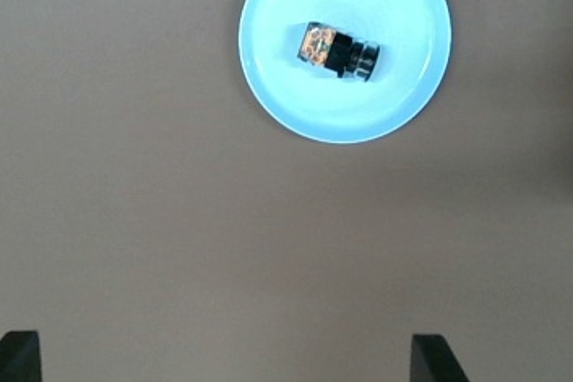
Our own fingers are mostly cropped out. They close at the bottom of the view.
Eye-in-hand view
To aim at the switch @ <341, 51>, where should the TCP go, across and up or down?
Right 7.6 cm and up 9.7 cm
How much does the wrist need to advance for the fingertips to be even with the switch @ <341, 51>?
38.8 cm
